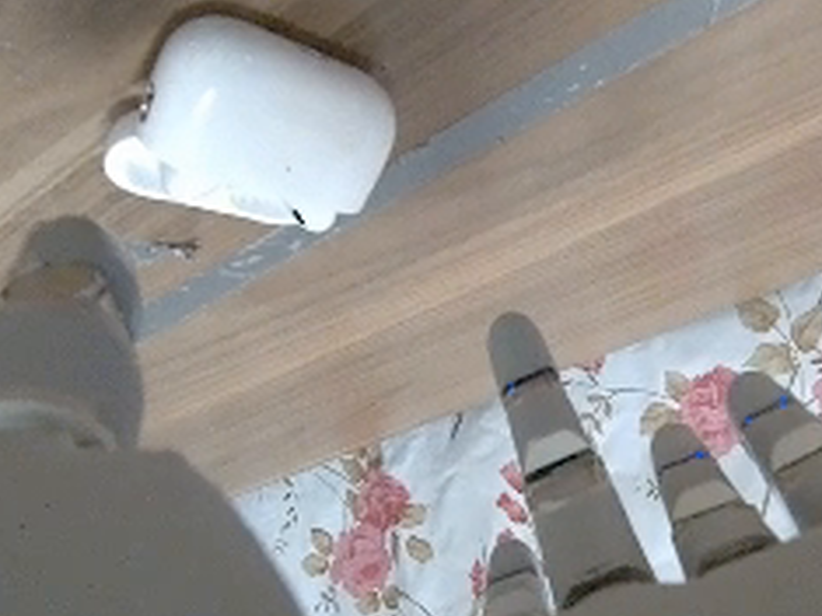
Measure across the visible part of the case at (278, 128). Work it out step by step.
Real size ~ 5.7 cm
Edge pixels: (141, 94), (389, 156)
Apparent size = sqrt((389 - 141)**2 + (156 - 94)**2) = 256 px
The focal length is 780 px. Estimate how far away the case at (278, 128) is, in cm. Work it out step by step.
Depth = focal length * real size / apparent size = 780 * 5.7 / 256 = 17.4 cm
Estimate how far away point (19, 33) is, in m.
0.162
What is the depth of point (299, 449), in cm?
52.6
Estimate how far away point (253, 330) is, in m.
0.330
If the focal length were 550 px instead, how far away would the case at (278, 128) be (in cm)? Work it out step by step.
Depth = focal length * real size / apparent size = 550 * 5.7 / 256 = 12.2 cm
